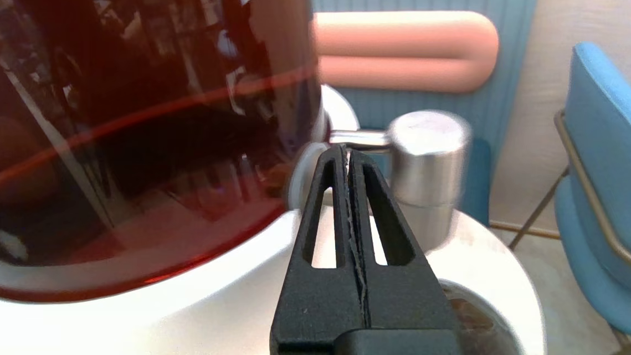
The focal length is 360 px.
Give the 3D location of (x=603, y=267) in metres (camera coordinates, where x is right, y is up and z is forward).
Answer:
(0.590, -0.185, 0.747)

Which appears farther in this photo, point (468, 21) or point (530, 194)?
point (530, 194)

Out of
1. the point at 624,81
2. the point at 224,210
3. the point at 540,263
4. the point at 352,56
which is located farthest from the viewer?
the point at 540,263

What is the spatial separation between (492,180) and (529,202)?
15.8 cm

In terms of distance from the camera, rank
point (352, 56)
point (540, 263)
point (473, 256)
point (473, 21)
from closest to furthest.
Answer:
point (473, 256)
point (473, 21)
point (352, 56)
point (540, 263)

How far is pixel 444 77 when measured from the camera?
1018 millimetres

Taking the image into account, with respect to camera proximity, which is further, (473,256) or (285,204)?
(473,256)

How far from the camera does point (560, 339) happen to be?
106.2 centimetres

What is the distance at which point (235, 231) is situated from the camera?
0.133 metres

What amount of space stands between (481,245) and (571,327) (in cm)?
96.8

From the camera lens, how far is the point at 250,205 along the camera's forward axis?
132 mm

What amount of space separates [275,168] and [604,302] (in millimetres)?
874

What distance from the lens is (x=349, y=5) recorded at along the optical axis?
1.022 m

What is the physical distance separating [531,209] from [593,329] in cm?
40.0

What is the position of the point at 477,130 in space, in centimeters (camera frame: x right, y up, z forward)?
(49.9, 14.6, 112.1)

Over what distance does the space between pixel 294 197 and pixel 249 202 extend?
1.9 centimetres

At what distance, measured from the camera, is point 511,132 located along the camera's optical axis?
1.128 m

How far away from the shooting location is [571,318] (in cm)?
110.4

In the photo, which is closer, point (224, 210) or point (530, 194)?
point (224, 210)

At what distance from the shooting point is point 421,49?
99.2 cm

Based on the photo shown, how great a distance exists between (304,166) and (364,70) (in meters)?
1.008

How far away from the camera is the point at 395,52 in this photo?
3.366 ft

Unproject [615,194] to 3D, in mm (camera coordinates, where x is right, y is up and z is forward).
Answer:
(508, -28, 616)
